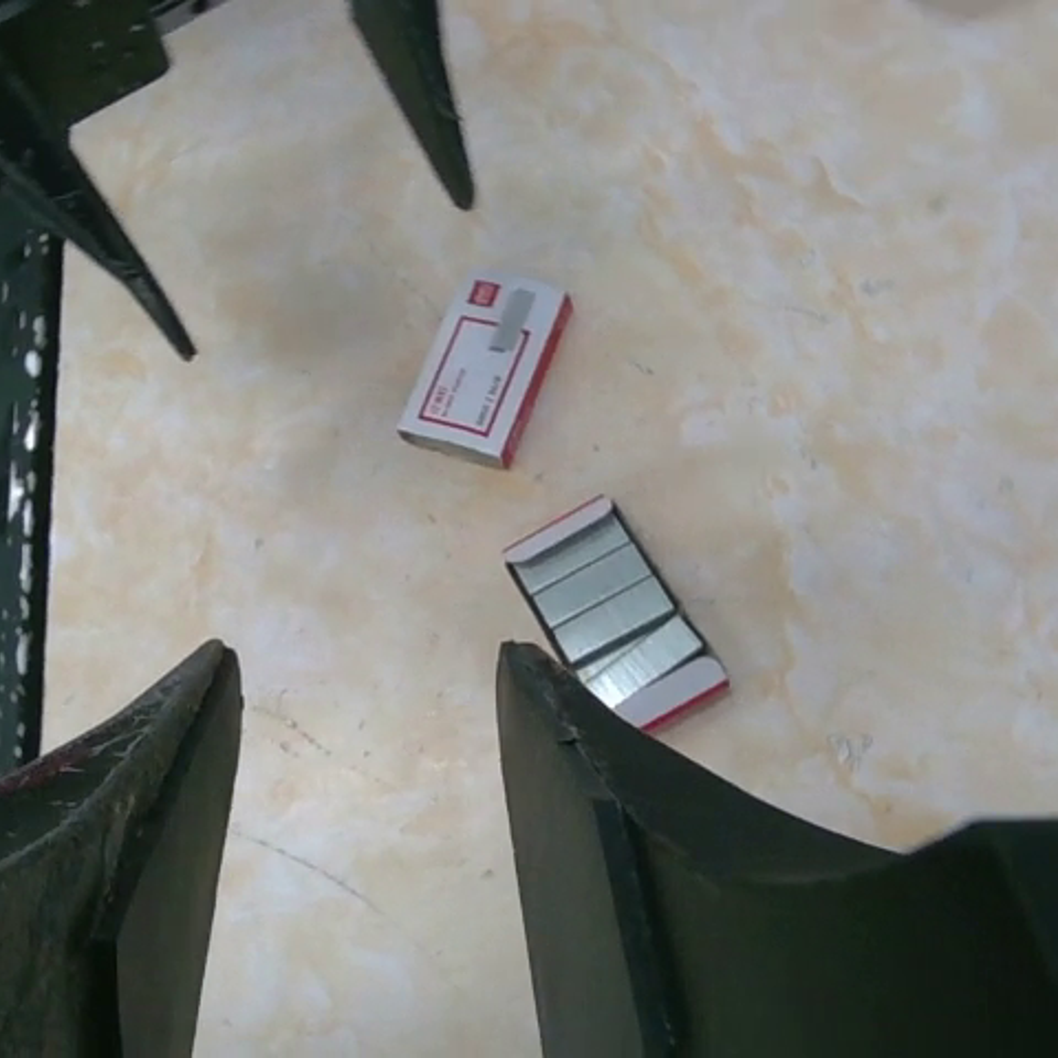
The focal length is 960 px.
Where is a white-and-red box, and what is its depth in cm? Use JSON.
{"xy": [503, 325], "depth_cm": 33.7}
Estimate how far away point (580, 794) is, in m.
0.089
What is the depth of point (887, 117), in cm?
33.9
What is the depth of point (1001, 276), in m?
0.310
